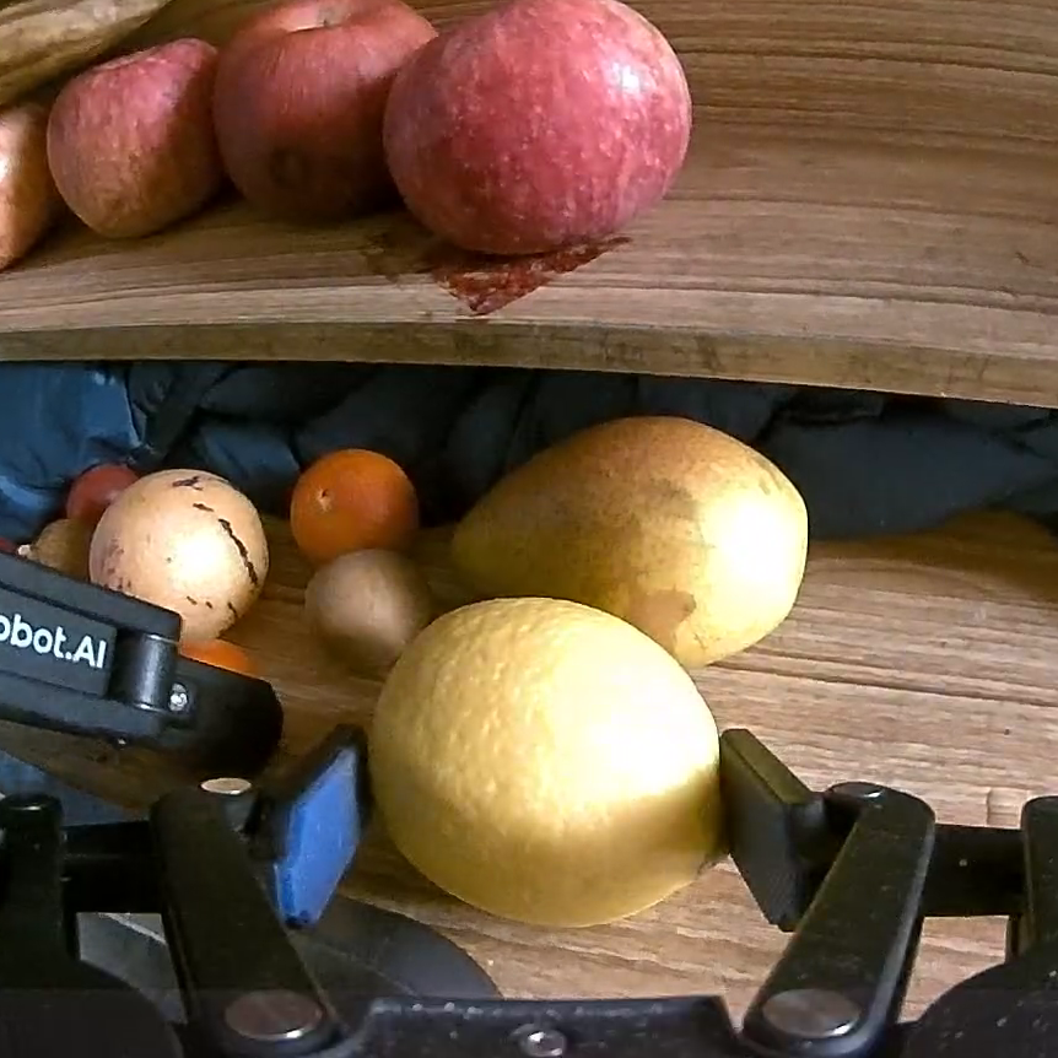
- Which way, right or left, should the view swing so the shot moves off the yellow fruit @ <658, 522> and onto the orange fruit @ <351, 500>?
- Left
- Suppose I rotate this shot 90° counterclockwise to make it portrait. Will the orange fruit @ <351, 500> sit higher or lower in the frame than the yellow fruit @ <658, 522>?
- Lower
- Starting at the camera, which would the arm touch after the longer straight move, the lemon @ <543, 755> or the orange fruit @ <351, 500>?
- The orange fruit
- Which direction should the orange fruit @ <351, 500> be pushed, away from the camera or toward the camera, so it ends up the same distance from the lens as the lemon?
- Toward the camera
